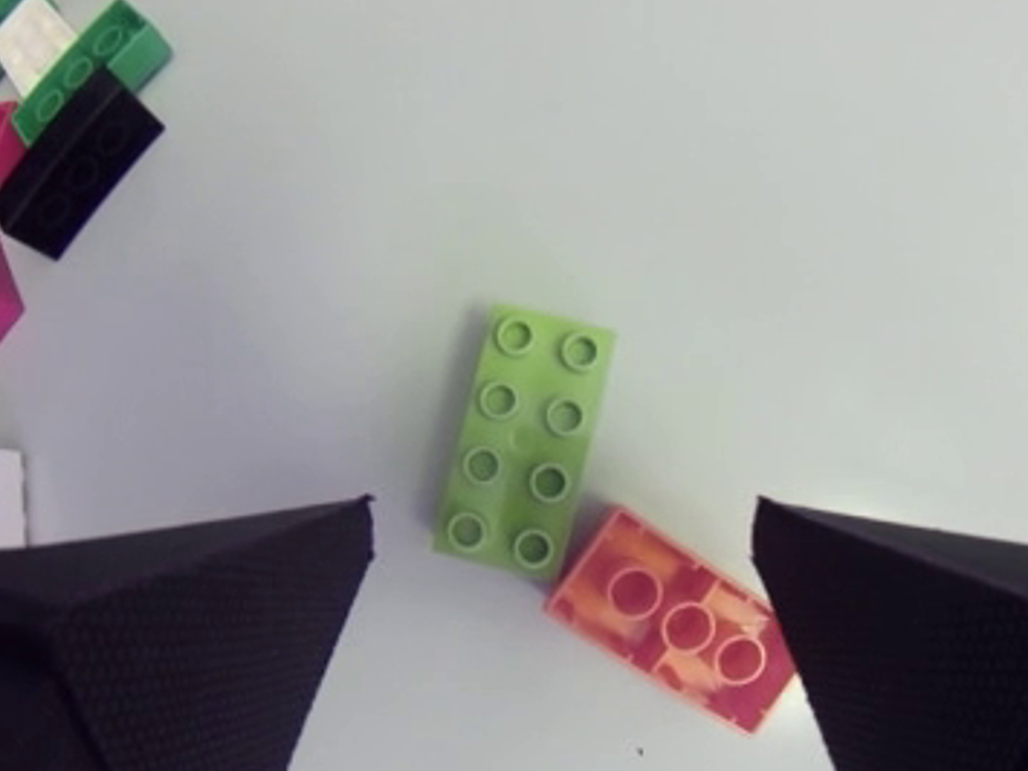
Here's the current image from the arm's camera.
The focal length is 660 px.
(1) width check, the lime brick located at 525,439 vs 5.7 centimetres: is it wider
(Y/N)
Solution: N
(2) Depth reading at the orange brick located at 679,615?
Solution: 14.7 centimetres
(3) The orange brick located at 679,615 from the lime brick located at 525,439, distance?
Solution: 5.6 centimetres
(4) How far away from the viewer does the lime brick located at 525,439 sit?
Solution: 15.4 centimetres
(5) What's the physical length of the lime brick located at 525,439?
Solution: 6.2 centimetres
